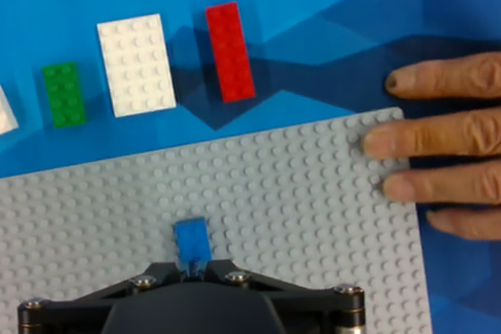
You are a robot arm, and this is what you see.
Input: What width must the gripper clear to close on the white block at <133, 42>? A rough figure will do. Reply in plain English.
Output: roughly 3 cm
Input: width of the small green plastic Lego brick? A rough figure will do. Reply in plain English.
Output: 2 cm or so.
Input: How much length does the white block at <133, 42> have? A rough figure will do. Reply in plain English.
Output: Best guess, 5 cm.
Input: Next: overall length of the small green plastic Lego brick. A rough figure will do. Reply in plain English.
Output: close to 3 cm
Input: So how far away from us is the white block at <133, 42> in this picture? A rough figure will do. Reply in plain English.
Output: It's roughly 29 cm from the lens.
